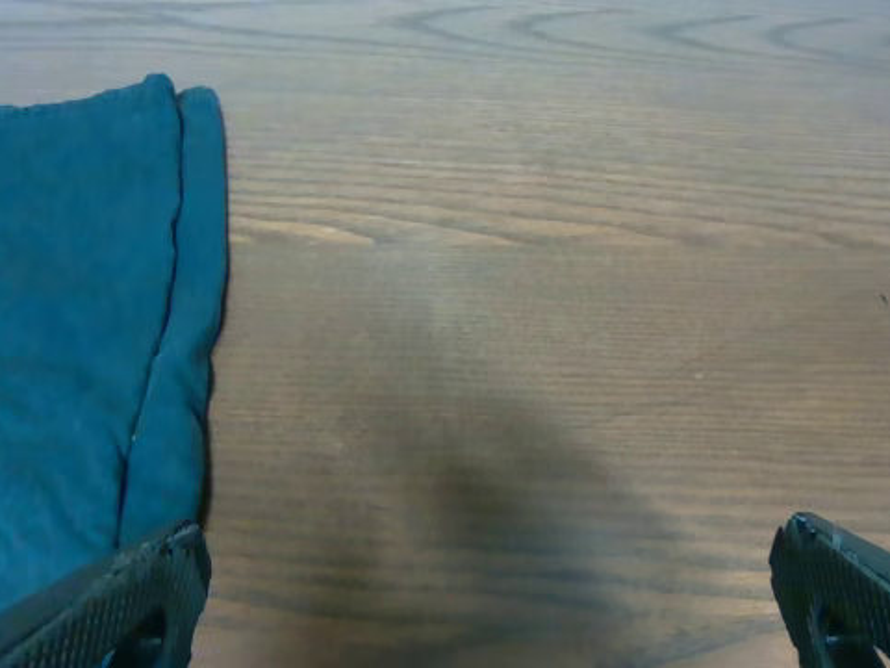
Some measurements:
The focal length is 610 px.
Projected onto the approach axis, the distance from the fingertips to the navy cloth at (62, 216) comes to 219 mm.
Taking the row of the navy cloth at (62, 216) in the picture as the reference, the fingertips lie below it.
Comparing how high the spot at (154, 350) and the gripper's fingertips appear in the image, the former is higher.
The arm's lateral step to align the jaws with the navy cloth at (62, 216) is 212 mm to the left.
